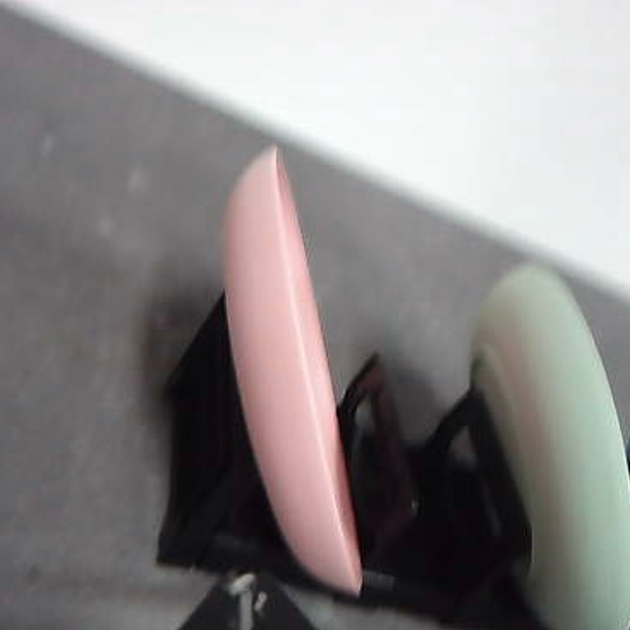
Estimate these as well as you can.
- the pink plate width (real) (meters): 0.03
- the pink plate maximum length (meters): 0.16
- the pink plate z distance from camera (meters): 0.26
